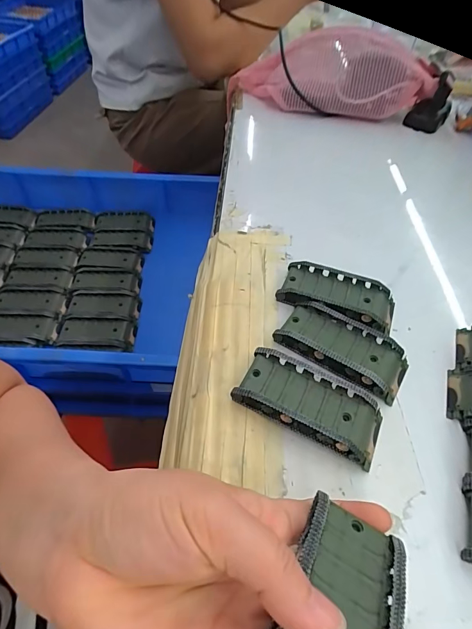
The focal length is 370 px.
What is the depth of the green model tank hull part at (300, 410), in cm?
24.9
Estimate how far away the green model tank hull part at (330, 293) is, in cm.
31.8
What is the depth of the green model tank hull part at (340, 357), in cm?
28.4
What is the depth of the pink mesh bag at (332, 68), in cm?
57.5
